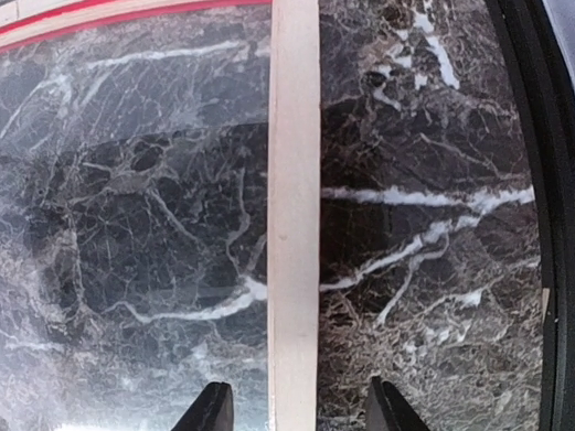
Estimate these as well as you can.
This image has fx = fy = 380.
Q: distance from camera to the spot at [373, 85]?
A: 148 millimetres
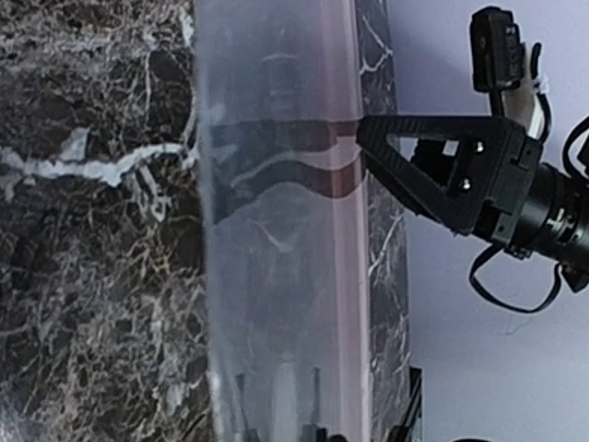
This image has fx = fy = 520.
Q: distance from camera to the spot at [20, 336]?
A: 116 millimetres
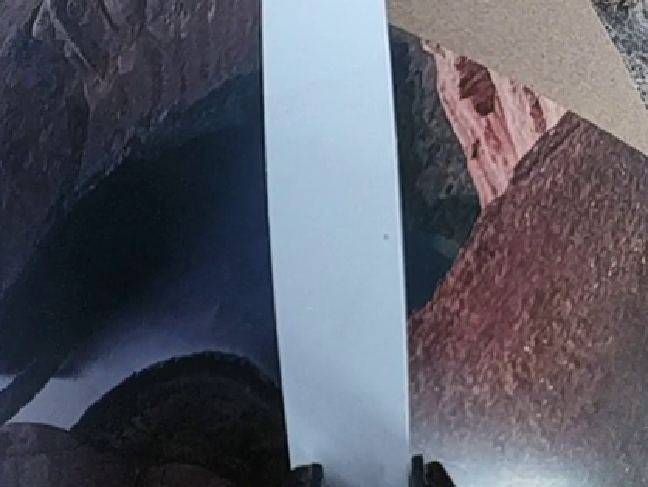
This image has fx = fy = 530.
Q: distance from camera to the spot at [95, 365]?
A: 93 millimetres
